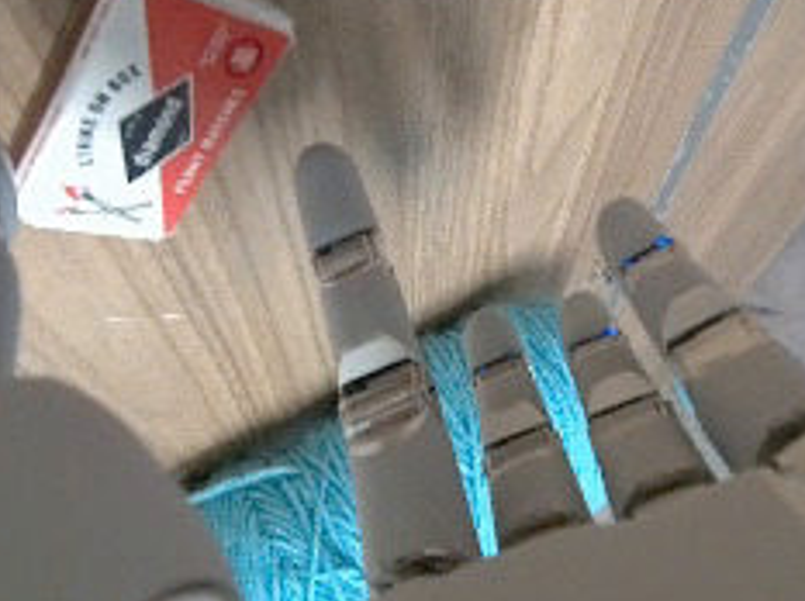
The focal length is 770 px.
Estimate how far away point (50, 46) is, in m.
0.139
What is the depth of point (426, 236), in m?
0.279
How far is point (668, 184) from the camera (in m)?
0.396
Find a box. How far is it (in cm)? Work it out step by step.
Pixel: (153, 91)
Endpoints: (49, 62), (222, 149)
Span in the image = √((222 − 49)² + (149 − 62)²) = 194 px
True span ≈ 3.6 cm
Distance = focal length × true span / span in the image = 770 × 3.6 / 194 = 14.3 cm
